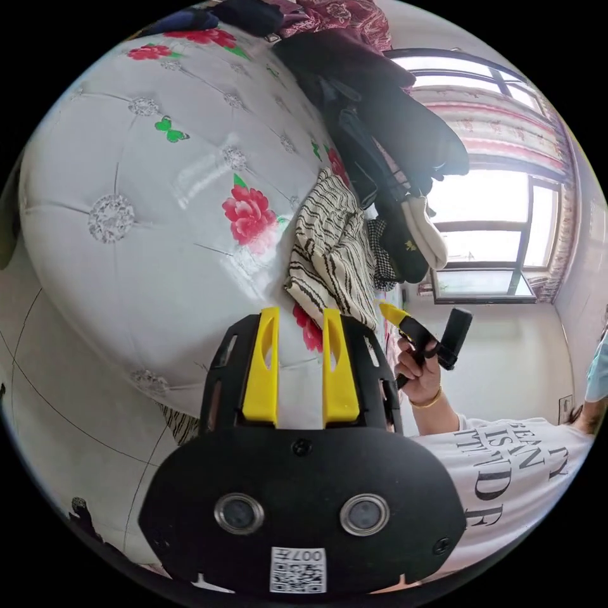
[request] Does the camera see the white garment at pixel 423,231 from a shorter distance than the spot at 437,276? True or false?
[reply] true
[request] Does the camera see the spot at 312,366 from a shorter distance than the spot at 293,410? True or false?
[reply] false
[request] Does the camera see the spot at 305,320 from a shorter distance than the spot at 346,162? True or false?
[reply] true
[request] Does the camera see the spot at 400,233 from a shorter distance than the spot at 311,213? True or false?
[reply] false
[request] Calculate the distance from the spot at 437,276 to the white garment at pixel 423,231. Use inches. A rough figure will do.
[reply] approximately 74in
